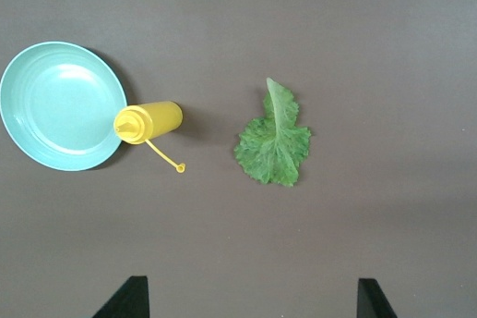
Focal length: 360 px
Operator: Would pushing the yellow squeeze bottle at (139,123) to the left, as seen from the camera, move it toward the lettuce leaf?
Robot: no
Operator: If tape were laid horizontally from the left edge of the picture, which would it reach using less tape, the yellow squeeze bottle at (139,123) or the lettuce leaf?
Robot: the yellow squeeze bottle
